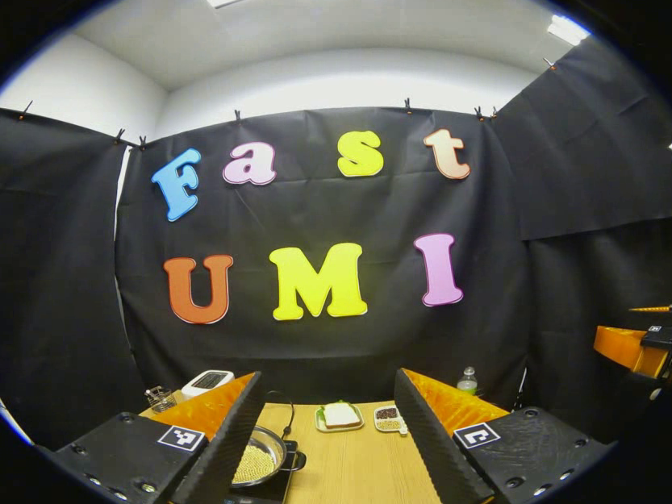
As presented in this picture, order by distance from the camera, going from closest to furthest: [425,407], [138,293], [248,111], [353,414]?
[425,407], [353,414], [138,293], [248,111]

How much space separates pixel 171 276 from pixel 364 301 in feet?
2.43

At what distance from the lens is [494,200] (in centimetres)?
86.7

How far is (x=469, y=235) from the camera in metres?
0.87

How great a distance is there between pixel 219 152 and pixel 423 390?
113.3 cm

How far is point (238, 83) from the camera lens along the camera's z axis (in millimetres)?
1090

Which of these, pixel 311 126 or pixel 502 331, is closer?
pixel 502 331

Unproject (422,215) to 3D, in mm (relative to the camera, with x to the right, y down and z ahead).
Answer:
(323, -157, 920)

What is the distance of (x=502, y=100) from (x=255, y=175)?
5.027ft

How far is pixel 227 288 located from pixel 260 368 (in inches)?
13.87

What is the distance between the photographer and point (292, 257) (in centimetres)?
89.1

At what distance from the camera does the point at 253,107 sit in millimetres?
1029

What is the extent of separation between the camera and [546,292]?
0.69m

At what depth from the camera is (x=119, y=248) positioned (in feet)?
2.76

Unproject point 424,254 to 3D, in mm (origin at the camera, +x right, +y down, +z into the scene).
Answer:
(317, 8, 884)

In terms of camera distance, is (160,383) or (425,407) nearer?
(425,407)

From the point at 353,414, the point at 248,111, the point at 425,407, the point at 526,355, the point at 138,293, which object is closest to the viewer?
the point at 425,407

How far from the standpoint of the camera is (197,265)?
86.3cm

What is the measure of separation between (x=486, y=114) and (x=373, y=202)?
0.95m

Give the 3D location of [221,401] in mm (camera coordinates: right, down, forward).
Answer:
(-55, 81, 95)

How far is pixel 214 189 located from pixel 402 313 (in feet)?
2.91

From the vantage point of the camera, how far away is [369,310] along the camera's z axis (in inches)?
34.37
